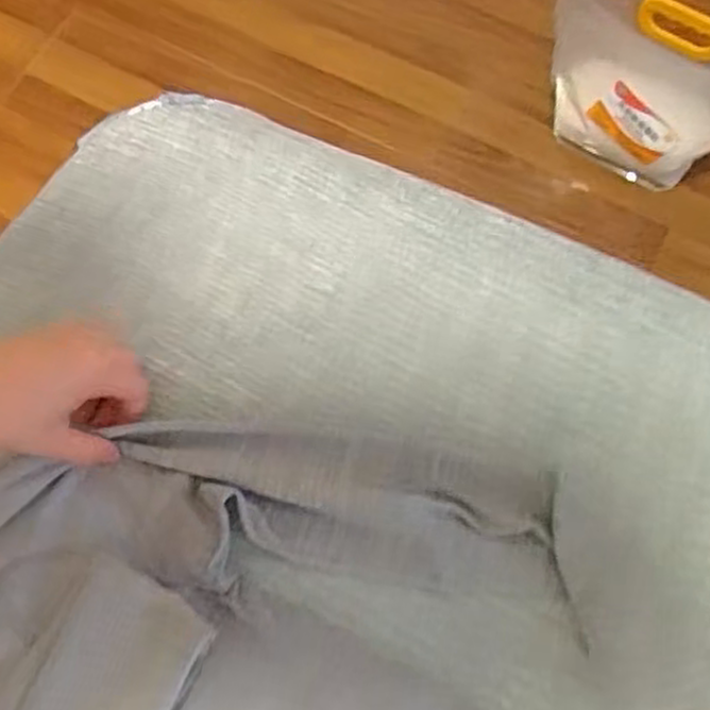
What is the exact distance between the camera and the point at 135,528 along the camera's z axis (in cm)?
49.8

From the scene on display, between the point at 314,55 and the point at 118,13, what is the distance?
0.295 m

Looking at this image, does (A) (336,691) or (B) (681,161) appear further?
(B) (681,161)

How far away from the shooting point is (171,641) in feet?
1.502

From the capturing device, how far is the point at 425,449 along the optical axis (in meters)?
0.494

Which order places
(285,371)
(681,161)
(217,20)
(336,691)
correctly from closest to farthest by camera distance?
1. (336,691)
2. (285,371)
3. (681,161)
4. (217,20)

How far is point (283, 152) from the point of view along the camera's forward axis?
586 millimetres

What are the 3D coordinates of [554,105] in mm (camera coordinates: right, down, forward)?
(267, -334, 1077)

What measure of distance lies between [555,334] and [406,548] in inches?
6.81

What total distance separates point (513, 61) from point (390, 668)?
91.4cm

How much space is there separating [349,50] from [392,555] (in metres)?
0.857

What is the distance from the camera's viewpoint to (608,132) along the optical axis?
1014mm

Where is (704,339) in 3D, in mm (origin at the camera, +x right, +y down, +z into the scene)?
(233, -10, 536)

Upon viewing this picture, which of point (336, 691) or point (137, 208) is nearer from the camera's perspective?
point (336, 691)

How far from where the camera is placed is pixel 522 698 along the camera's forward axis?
46.3cm

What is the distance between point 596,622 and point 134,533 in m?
0.281

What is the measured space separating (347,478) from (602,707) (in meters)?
0.193

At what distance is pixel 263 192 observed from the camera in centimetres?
57.4

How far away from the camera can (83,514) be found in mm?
506

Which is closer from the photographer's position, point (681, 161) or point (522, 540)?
point (522, 540)

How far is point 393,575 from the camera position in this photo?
0.486 metres

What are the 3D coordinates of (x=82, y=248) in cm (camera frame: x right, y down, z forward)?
(-19.0, -7.4, 56.5)

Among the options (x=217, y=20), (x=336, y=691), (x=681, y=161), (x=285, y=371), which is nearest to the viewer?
(x=336, y=691)
